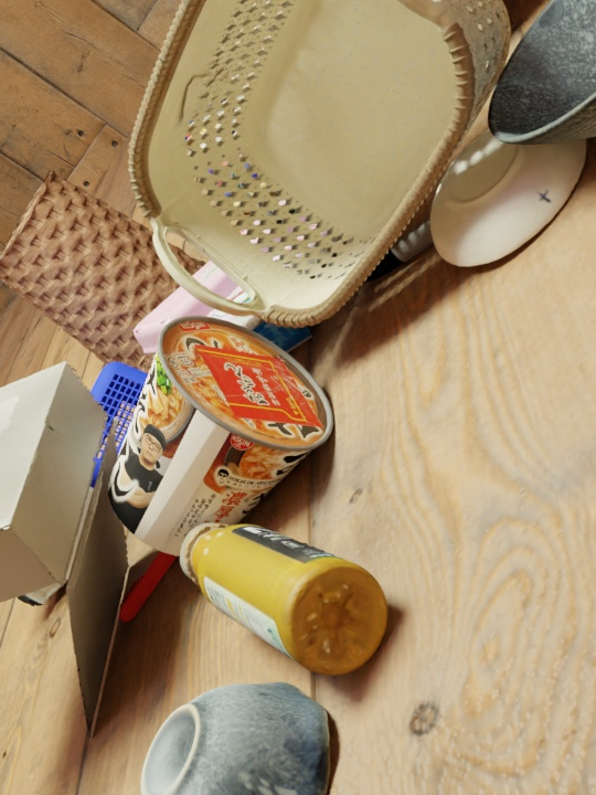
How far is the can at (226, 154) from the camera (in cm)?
93.2
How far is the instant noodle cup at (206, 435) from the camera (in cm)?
66.4
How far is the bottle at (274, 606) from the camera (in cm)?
54.5
